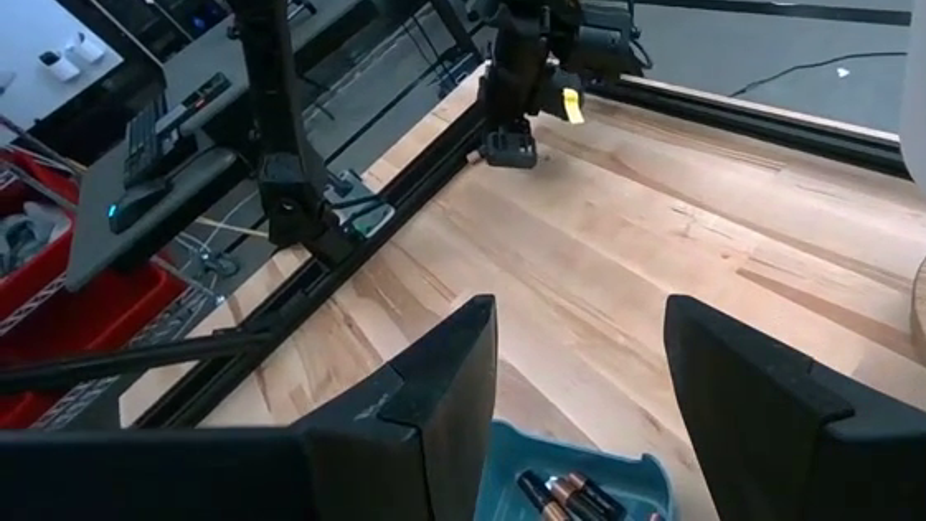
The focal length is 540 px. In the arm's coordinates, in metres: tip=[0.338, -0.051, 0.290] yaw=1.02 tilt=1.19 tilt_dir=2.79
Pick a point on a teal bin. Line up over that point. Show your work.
Teal bin: at (633, 480)
Where the gripper would land: below the picture
Offset right in the picture ≈ -0.084 m
Offset up in the picture ≈ 0.070 m
Picture right, in the arm's axes = (cos(yaw), sin(yaw)) = (cos(1.02), sin(1.02)) = (0.523, 0.852)
Picture up, in the arm's axes = (-sin(yaw), cos(yaw)) = (-0.852, 0.523)
Move = offset right × picture right + offset up × picture up = -0.084 × (0.523, 0.852) + 0.070 × (-0.852, 0.523) = (-0.104, -0.035) m
New position = tip + move = (0.338, -0.051) + (-0.104, -0.035) = (0.234, -0.086) m
Length of the move = √((-0.104)² + (-0.035)²) = 0.110 m
Lined up to begin with (within 0.02 m)? 0.110 ≥ 0.02, so no
